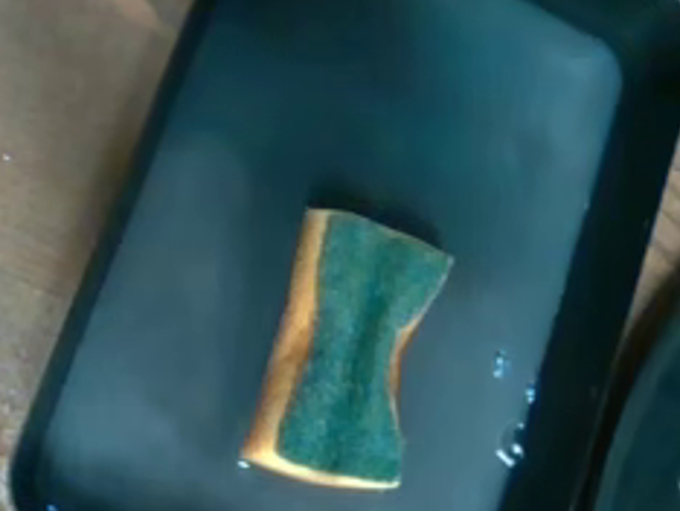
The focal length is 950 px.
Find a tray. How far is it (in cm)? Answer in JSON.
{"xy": [434, 68], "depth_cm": 37.1}
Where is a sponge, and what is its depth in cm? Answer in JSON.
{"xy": [324, 439], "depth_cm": 31.9}
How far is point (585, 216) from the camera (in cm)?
38.8
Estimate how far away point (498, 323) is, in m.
0.37
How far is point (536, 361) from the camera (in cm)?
37.8
